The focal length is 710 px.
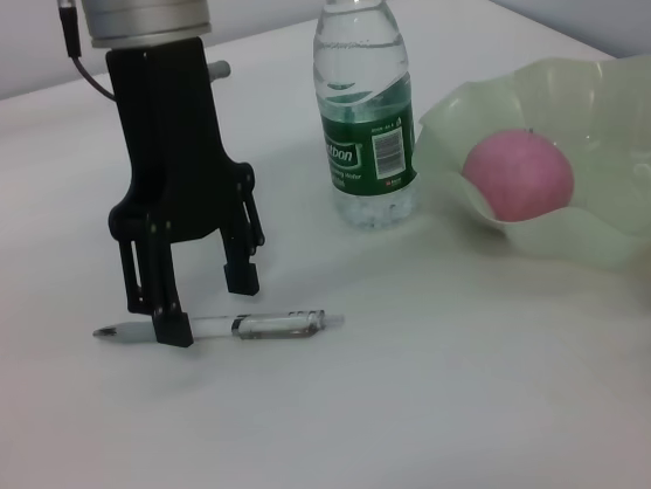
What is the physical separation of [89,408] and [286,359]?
4.25 inches

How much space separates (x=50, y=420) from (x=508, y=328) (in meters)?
0.250

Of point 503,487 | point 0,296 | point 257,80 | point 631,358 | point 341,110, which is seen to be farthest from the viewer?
point 257,80

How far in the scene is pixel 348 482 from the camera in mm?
320

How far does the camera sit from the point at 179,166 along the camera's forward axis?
0.346 metres

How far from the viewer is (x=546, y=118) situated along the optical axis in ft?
1.691

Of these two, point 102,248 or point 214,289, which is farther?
point 102,248

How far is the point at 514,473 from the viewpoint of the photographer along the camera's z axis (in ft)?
1.020

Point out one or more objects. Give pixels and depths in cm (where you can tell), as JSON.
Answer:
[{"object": "pale green fruit plate", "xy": [608, 233], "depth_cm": 35.9}, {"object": "pink peach", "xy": [520, 172], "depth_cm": 41.6}, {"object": "bottle", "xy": [362, 109], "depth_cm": 42.8}, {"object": "clear pen", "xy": [260, 325]}]

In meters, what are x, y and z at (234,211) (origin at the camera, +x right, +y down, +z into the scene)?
(-0.050, -0.018, 0.387)

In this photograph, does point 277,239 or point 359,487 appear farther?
point 277,239

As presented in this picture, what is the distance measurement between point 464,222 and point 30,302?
0.291 metres

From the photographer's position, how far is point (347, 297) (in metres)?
0.425

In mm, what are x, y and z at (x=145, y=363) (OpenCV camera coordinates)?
(-102, 67, 406)

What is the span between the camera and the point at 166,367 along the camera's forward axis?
400mm

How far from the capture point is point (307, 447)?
0.340m

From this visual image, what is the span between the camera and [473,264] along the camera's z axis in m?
0.433

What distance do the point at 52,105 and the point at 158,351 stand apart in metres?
0.445
